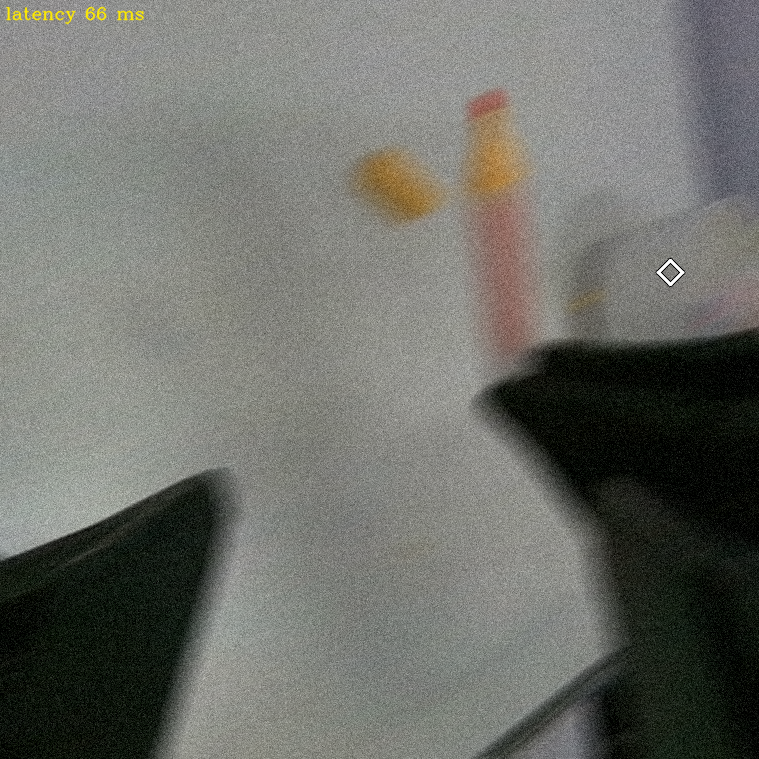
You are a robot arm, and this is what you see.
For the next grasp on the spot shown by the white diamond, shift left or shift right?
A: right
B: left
A
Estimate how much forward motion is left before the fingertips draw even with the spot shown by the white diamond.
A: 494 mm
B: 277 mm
B
